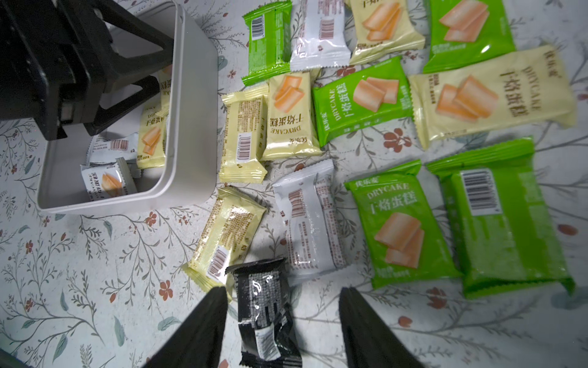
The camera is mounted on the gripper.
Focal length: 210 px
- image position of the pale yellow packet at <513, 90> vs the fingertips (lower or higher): higher
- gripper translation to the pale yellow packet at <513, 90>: right: 14.3 cm, up: 7.7 cm, forward: 7.8 cm
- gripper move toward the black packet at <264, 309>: left: 1.5 cm, down: 5.1 cm, forward: 2.8 cm
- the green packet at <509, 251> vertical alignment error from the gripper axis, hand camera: up: 0.2 cm
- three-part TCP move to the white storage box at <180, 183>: left: 8.9 cm, up: 0.8 cm, forward: 9.1 cm
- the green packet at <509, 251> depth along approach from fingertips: 2.6 cm
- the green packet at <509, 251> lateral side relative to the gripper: right
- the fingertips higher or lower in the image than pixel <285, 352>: higher
